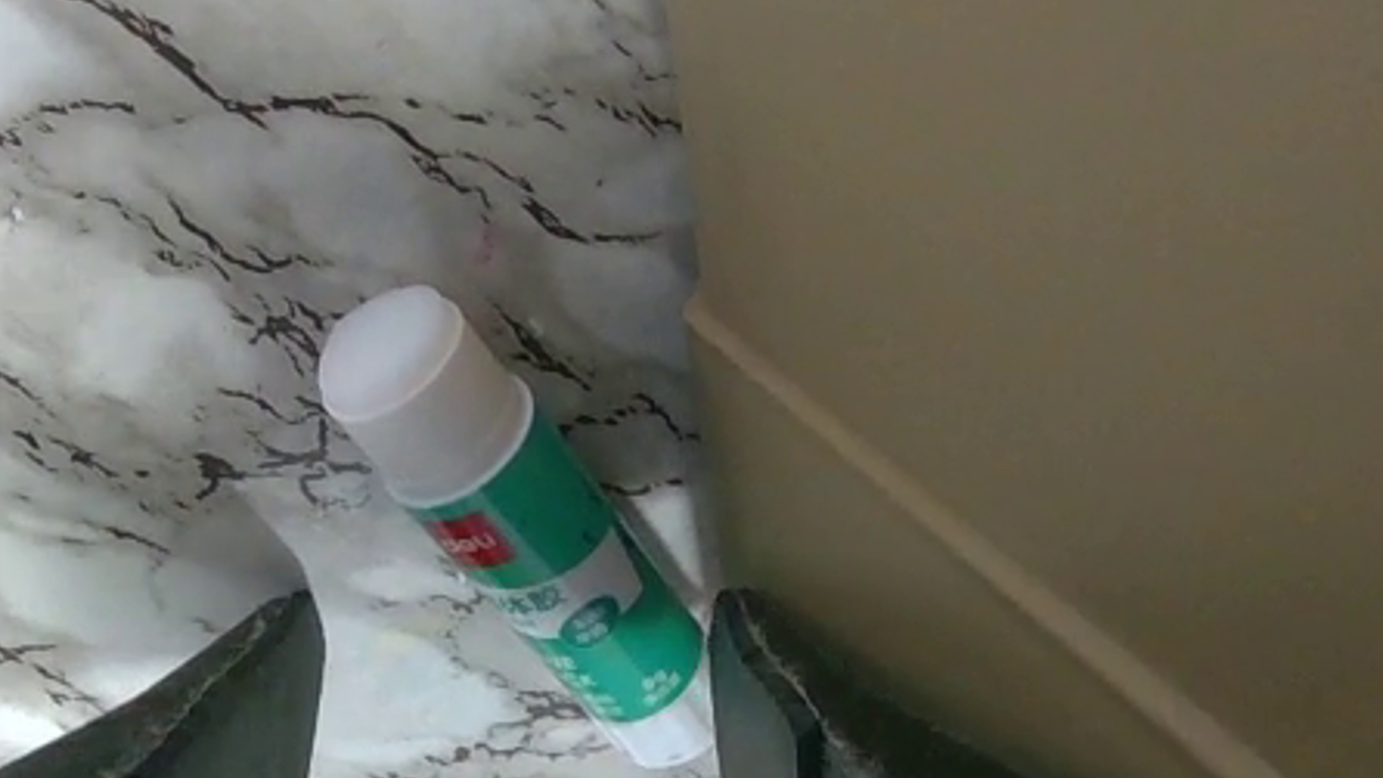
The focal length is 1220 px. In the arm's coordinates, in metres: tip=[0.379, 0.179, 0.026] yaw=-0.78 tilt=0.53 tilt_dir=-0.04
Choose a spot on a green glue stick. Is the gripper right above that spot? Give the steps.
Green glue stick: pixel (460, 444)
Spot straight below the gripper: (507, 614)
Gap right in the picture ≈ -0.006 m
Gap up in the picture ≈ 0.027 m
Picture right, in the arm's axes = (cos(yaw), sin(yaw)) = (cos(-0.78), sin(-0.78)) = (0.711, -0.703)
Picture up, in the arm's axes = (-sin(yaw), cos(yaw)) = (0.703, 0.711)
Move = gap right × picture right + gap up × picture up = -0.006 × (0.711, -0.703) + 0.027 × (0.703, 0.711) = (0.015, 0.023) m
Goal = tip + move = (0.379, 0.179) + (0.015, 0.023) = (0.394, 0.202) m
Length of the move = √(0.015² + 0.023²) = 0.027 m
Lined up (within 0.02 m)? 0.027 ≥ 0.02, so no
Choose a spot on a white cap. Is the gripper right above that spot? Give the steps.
White cap: pixel (410, 382)
Spot straight below the gripper: (507, 614)
Gap right in the picture ≈ -0.010 m
Gap up in the picture ≈ 0.034 m
Picture right, in the arm's axes = (cos(yaw), sin(yaw)) = (cos(-0.78), sin(-0.78)) = (0.711, -0.703)
Picture up, in the arm's axes = (-sin(yaw), cos(yaw)) = (0.703, 0.711)
Move = gap right × picture right + gap up × picture up = -0.010 × (0.711, -0.703) + 0.034 × (0.703, 0.711) = (0.017, 0.031) m
Goal = tip + move = (0.379, 0.179) + (0.017, 0.031) = (0.396, 0.210) m
Length of the move = √(0.017² + 0.031²) = 0.035 m
Lined up (within 0.02 m)? 0.035 ≥ 0.02, so no
